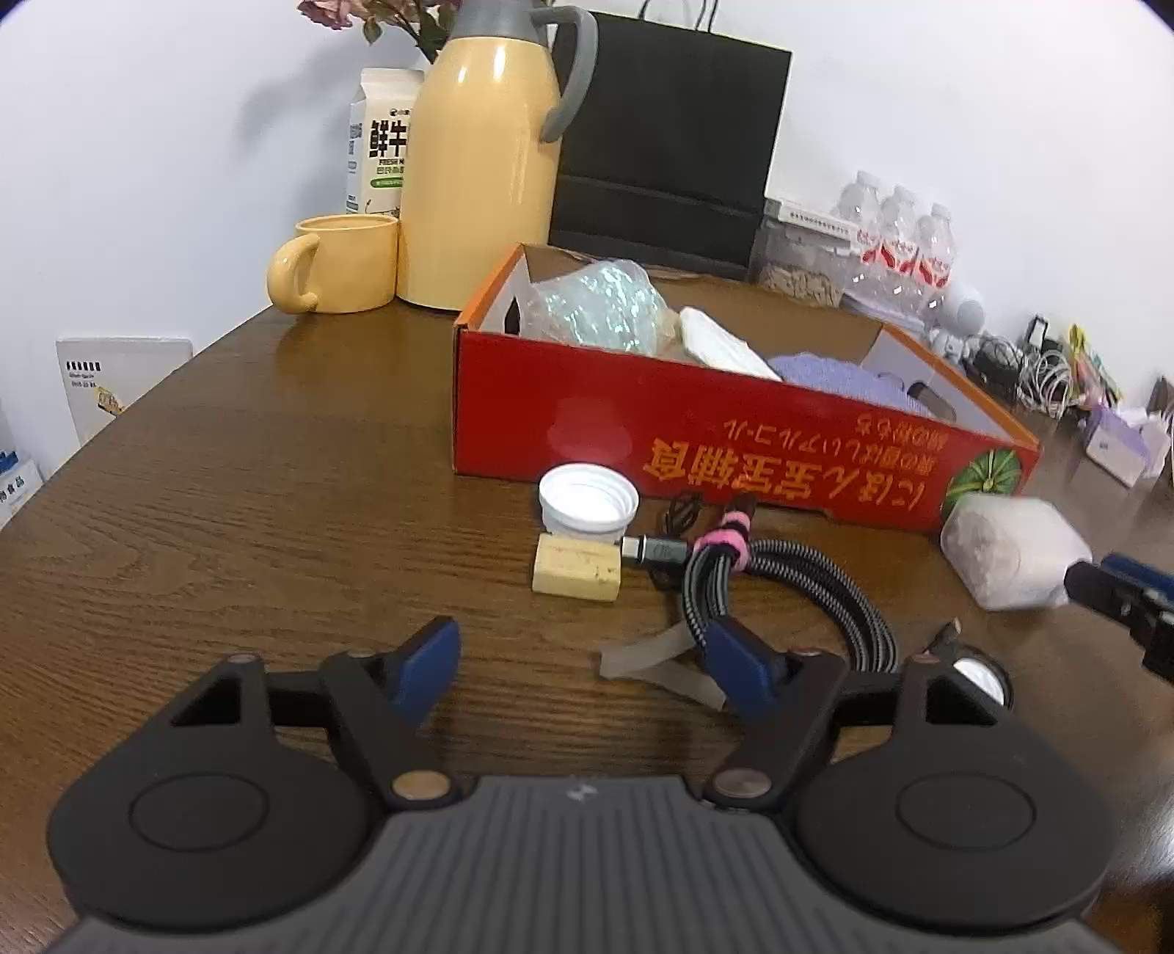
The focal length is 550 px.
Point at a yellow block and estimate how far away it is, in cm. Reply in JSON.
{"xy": [578, 576], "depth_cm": 19.2}
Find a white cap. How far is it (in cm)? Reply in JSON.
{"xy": [587, 500], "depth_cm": 22.2}
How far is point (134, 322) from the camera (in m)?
0.688
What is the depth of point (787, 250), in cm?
52.9
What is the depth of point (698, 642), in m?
0.175
